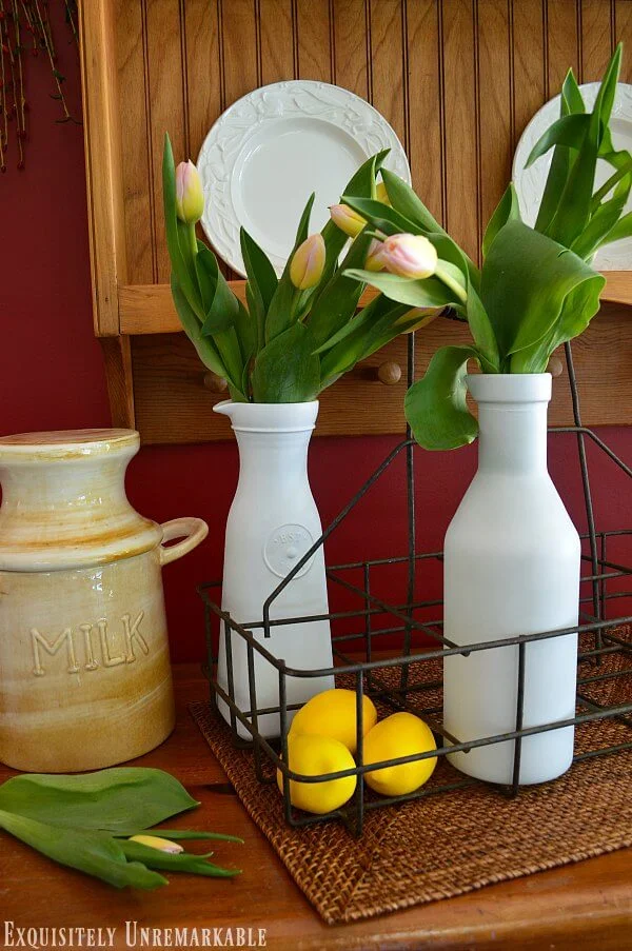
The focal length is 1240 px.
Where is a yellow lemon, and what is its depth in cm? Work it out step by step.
Pixel: (334, 717)
Endpoints: (292, 720), (376, 715)
Size in pixels = sqrt((376 - 292)**2 + (720 - 715)**2) = 84 px
True size ~ 6.0 cm
Depth = focal length * true size / size in pixels = 1240 * 6.0 / 84 = 88.6 cm
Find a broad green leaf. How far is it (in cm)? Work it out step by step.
Pixel: (586, 165)
Endpoints: (560, 243), (619, 43)
Size in pixels = sqrt((619 - 560)**2 + (243 - 43)**2) = 209 px
True size ~ 14.5 cm
Depth = focal length * true size / size in pixels = 1240 * 14.5 / 209 = 86.0 cm
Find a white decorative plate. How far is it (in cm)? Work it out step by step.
Pixel: (285, 162)
Endpoints: (203, 225), (368, 103)
Size in pixels = sqrt((368 - 203)**2 + (225 - 103)**2) = 205 px
True size ~ 18.5 cm
Depth = focal length * true size / size in pixels = 1240 * 18.5 / 205 = 111.9 cm
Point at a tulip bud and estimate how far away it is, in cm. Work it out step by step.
Pixel: (189, 193)
Endpoints: (186, 162), (191, 223)
Size in pixels = sqrt((191 - 186)**2 + (223 - 162)**2) = 61 px
True size ~ 4.4 cm
Depth = focal length * true size / size in pixels = 1240 * 4.4 / 61 = 89.4 cm
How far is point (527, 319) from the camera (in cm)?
84.5
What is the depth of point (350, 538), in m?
1.276
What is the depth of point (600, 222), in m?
0.873
